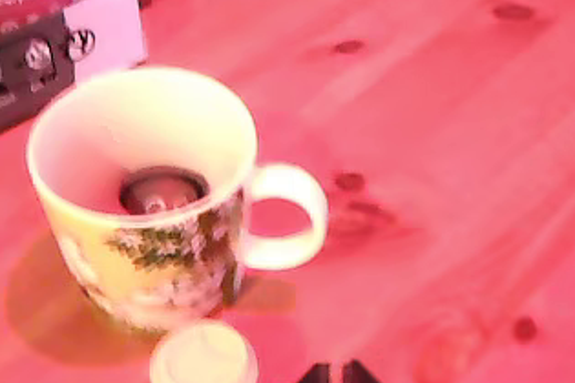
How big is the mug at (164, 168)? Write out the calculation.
Physical size ≈ 10.5 cm
Endpoints: (116, 72), (232, 302)
Size in pixels = sqrt((232 - 116)^2 + (302 - 72)^2) = 258 px
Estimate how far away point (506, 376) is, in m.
0.334
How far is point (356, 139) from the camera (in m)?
0.423
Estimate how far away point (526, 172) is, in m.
0.413
